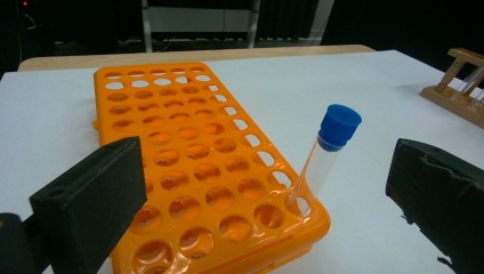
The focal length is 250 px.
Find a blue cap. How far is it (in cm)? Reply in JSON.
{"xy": [341, 120], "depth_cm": 11.2}
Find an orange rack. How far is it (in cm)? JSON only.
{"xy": [216, 225], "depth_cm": 14.1}
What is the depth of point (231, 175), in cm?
17.1
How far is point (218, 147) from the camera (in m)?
0.196
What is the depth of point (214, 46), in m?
2.130
